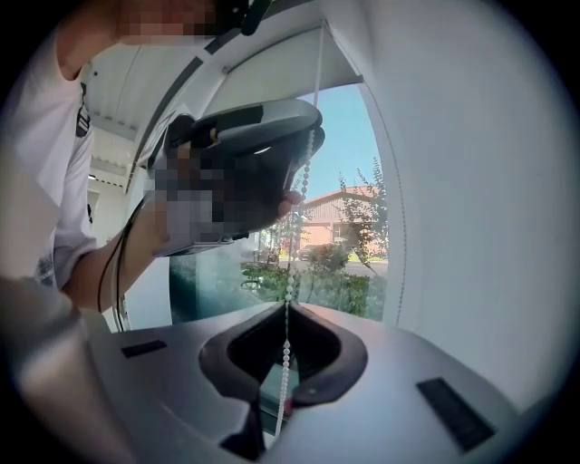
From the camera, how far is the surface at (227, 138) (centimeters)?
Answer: Approximately 9.9 centimeters.
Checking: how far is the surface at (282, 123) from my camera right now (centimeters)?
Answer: 10.3 centimeters, roughly.
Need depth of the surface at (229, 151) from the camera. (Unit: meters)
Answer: I'd estimate 0.105 meters.
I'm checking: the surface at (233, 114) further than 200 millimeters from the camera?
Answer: nope
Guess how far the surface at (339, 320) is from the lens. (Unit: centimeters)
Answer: 5.9 centimeters, roughly.
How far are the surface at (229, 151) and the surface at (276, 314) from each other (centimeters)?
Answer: Approximately 13.1 centimeters.
